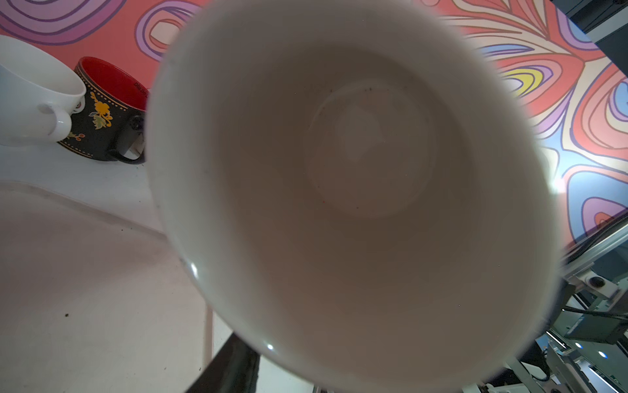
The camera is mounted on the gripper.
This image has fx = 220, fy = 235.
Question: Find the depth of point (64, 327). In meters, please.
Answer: I'd say 0.215 m.

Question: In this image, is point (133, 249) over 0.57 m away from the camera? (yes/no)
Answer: no

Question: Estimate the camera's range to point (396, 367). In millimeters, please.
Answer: That's 62 mm.

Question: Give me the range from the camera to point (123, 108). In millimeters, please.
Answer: Looks like 330 mm.

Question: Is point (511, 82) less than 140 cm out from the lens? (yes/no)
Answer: yes

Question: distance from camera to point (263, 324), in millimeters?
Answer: Maybe 61 mm.

